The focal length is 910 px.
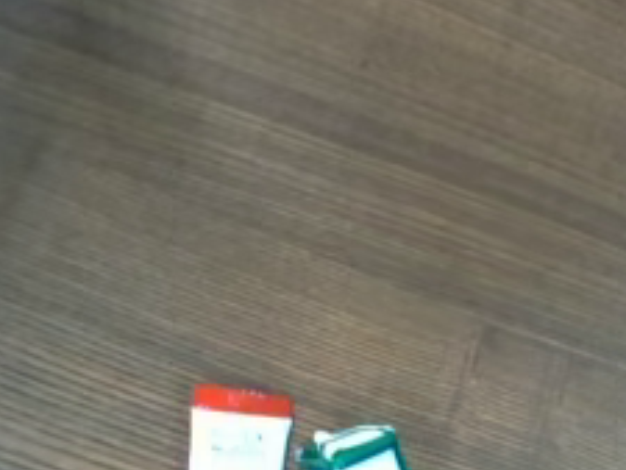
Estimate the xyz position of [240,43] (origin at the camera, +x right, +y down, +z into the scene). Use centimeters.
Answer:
(-2.5, -6.7, 32.7)

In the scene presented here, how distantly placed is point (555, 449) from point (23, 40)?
0.763 feet

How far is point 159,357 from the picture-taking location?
0.294m

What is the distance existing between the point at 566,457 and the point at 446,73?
150 millimetres

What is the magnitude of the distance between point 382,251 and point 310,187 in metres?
0.034

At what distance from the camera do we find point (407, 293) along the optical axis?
0.321 metres

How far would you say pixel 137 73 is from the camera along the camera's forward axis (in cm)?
31.5

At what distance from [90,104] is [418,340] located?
5.43 inches

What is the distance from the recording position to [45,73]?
1.007 feet

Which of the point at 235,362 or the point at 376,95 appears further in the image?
the point at 376,95

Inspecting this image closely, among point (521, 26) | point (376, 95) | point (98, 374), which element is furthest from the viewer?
point (521, 26)

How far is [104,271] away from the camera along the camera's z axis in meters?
0.296

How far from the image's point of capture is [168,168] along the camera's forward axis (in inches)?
12.19

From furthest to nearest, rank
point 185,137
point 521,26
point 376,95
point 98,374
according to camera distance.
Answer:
point 521,26 > point 376,95 > point 185,137 > point 98,374

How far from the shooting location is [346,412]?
305 mm

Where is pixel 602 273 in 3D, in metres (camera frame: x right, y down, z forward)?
(0.112, 0.015, 0.343)

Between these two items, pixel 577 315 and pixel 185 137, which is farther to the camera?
pixel 577 315

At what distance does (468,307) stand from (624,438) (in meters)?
0.079

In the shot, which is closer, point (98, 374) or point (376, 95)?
point (98, 374)

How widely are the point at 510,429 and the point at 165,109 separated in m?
0.165

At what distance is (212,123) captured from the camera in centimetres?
31.7

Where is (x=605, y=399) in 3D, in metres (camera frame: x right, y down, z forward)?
(0.110, 0.062, 0.331)

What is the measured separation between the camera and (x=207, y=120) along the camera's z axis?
0.317 metres
